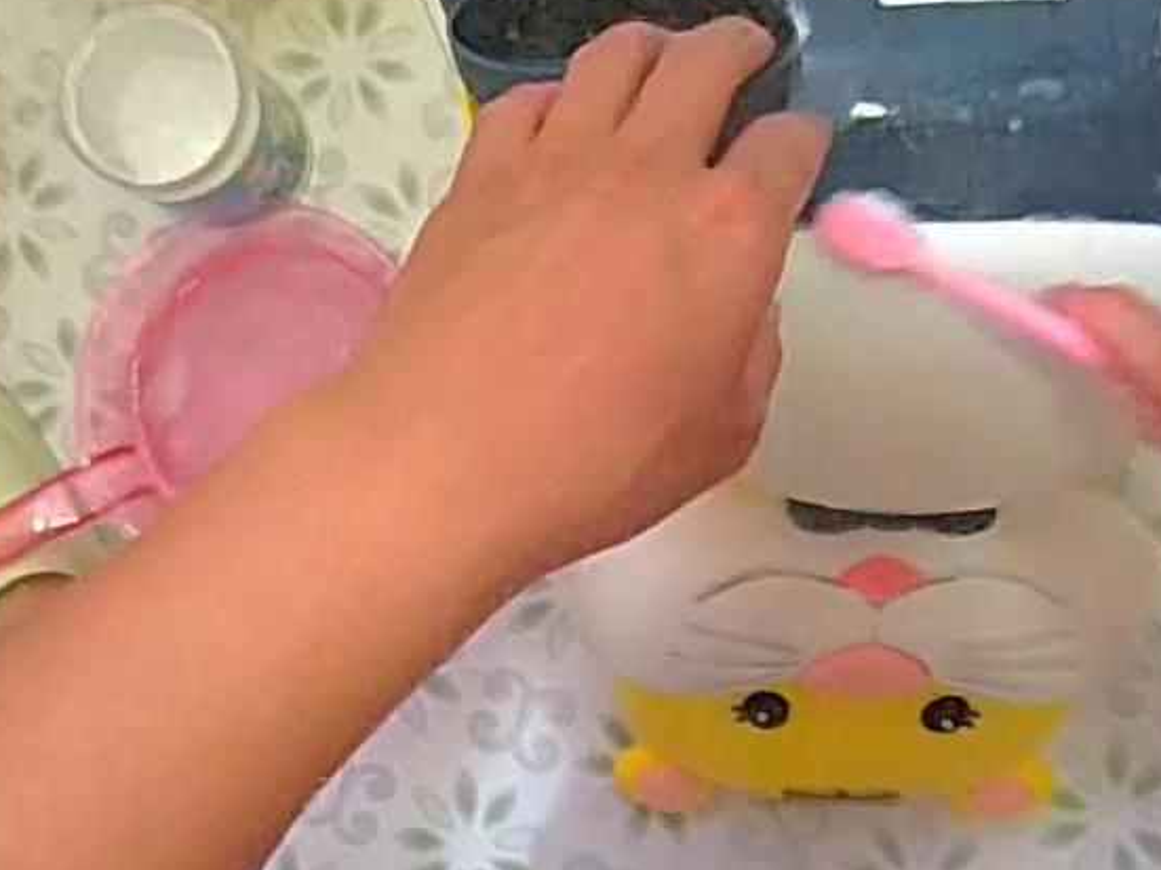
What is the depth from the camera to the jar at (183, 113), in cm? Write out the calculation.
Opposite edges: (61, 119), (301, 121)
True size across the view ≈ 11.5 cm
Size in pixels = √((301 − 61)² + (121 − 119)²) = 240 px
Focal length ≈ 1340 px
Distance from the camera = focal length × true size / size in pixels = 1340 × 11.5 / 240 = 64.2 cm
